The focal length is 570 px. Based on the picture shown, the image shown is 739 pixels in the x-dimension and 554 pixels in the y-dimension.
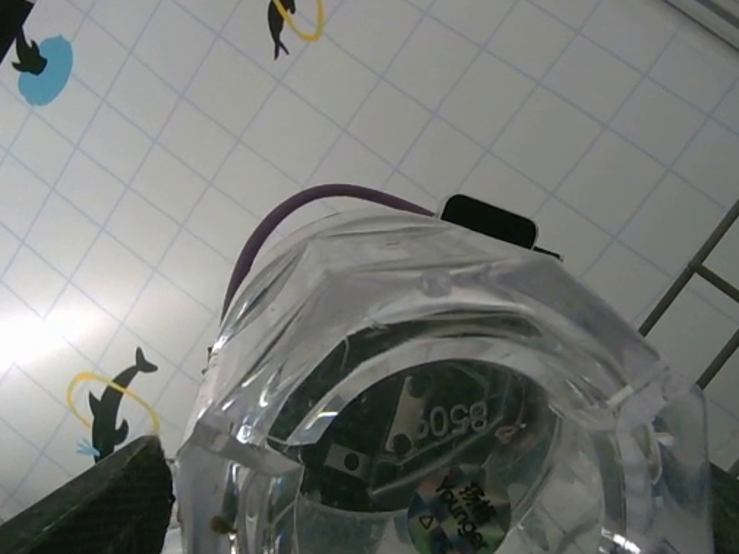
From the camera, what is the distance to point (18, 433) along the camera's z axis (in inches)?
31.02

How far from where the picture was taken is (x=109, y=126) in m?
0.72

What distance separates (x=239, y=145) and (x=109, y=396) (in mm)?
369

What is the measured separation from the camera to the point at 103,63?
0.71 meters

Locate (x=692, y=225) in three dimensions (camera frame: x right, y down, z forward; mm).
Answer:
(354, -56, 611)

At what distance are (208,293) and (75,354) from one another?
0.676ft

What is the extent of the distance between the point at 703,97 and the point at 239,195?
536mm

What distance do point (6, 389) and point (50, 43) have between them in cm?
46.0

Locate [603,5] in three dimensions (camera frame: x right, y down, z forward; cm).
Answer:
(25.6, -29.7, 60.2)

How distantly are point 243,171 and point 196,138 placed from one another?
7.3 centimetres

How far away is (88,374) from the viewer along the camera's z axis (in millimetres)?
760

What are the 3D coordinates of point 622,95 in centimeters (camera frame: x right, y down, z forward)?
(27.8, -19.9, 60.9)

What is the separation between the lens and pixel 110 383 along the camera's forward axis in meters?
0.76

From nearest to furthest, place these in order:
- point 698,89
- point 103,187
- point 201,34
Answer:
point 698,89
point 201,34
point 103,187

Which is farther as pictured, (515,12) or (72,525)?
(515,12)

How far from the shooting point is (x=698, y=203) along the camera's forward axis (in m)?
0.61

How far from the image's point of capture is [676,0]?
0.57 m

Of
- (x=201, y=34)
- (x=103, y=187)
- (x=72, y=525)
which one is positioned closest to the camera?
(x=72, y=525)

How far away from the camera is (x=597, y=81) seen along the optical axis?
612 millimetres

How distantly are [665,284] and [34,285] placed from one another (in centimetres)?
77.9

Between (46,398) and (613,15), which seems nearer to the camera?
(613,15)

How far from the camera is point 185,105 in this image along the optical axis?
698mm

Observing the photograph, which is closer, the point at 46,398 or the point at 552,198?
the point at 552,198
